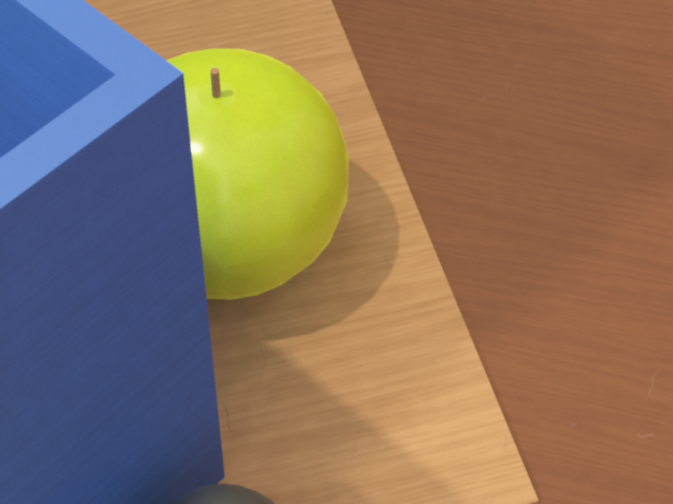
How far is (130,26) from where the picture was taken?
23.59 inches

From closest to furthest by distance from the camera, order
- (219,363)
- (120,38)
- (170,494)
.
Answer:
(120,38) < (170,494) < (219,363)

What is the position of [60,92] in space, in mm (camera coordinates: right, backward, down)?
(-61, -381, -36)

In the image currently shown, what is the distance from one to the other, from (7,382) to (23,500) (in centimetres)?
4.7

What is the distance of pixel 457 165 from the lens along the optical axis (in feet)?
1.85

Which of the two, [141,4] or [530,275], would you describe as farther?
[141,4]

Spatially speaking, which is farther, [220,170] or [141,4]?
[141,4]

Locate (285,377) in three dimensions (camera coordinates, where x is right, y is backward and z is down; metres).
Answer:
(-0.015, -0.511, 0.038)

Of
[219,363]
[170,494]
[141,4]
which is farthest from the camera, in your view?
[141,4]

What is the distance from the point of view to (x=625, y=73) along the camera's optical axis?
1.932ft

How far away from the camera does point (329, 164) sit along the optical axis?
19.46 inches

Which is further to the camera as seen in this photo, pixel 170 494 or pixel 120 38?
pixel 170 494

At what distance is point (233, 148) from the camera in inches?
18.82

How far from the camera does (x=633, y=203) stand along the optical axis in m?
0.55

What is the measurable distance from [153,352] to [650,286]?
0.613ft

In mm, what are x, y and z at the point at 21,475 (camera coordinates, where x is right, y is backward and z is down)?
(-74, -400, 53)

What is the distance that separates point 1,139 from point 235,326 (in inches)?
4.79

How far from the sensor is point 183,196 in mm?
384

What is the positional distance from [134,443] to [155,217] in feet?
0.26

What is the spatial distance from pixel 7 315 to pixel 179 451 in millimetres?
112

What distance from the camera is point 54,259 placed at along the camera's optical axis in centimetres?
35.8

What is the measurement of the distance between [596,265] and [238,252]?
0.12 meters

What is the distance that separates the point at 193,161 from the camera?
477 millimetres
